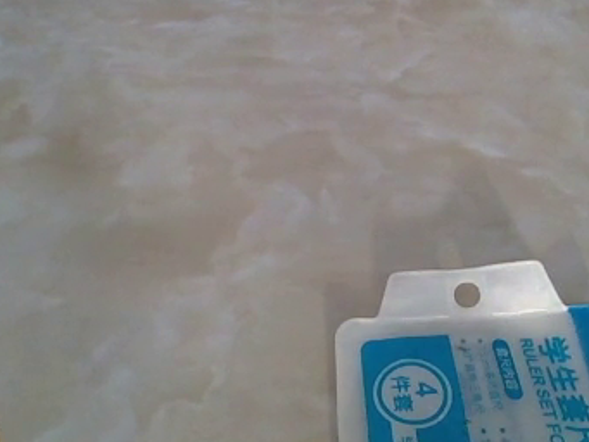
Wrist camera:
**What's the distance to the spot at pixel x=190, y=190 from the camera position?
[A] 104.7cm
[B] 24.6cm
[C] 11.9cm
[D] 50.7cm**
B

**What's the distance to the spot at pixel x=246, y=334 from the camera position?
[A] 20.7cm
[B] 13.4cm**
A

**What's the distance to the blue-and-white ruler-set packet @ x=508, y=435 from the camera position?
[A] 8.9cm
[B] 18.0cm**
B

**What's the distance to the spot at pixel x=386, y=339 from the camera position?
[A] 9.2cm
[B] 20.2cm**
B

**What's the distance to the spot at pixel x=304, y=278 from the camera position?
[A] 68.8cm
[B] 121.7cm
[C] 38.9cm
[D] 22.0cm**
D

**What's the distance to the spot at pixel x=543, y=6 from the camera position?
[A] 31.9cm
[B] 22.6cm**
A

